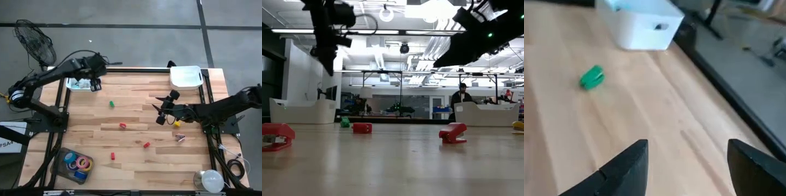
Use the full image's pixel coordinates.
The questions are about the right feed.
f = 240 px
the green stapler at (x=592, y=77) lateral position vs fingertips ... 0.126 m to the left.
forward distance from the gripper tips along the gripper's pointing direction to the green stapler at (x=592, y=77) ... 0.251 m.
